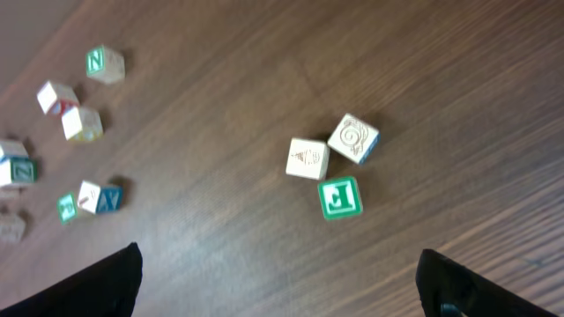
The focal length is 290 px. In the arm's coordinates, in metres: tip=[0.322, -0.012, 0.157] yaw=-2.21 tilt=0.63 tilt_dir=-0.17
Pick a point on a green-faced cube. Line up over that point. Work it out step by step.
Green-faced cube: at (339, 196)
Going straight down, the gripper lands at: (339, 219)
Error right in the image ~ 0.004 m
Error up in the image ~ 0.019 m
Image right, in the arm's axes = (cos(yaw), sin(yaw)) = (cos(-2.21), sin(-2.21)) = (-0.597, -0.803)
Image up, in the arm's axes = (-sin(yaw), cos(yaw)) = (0.803, -0.597)
Move = error right * image right + error up * image up = 0.004 * (-0.597, -0.803) + 0.019 * (0.803, -0.597) = (0.013, -0.015) m
Goal = tip + move = (0.322, -0.012) + (0.013, -0.015) = (0.335, -0.027) m
Length of the move = sqrt(0.013**2 + (-0.015)**2) = 0.01985 m
Lined up to begin with (within 0.02 m)? 0.01985 < 0.02, so yes
